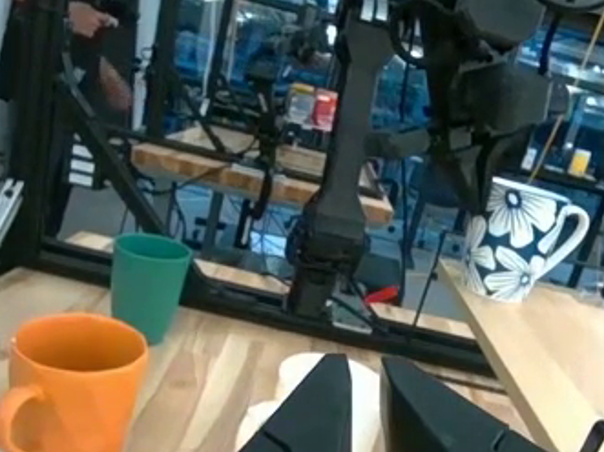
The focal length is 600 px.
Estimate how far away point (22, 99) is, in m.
0.665
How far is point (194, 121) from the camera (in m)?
2.026
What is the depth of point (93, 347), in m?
0.435
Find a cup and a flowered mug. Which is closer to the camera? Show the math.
Cup: pixel (62, 410), depth ≈ 37.0 cm
Flowered mug: pixel (513, 236), depth ≈ 53.4 cm
Compare the depths: 37.0 < 53.4
Closer to the camera: cup
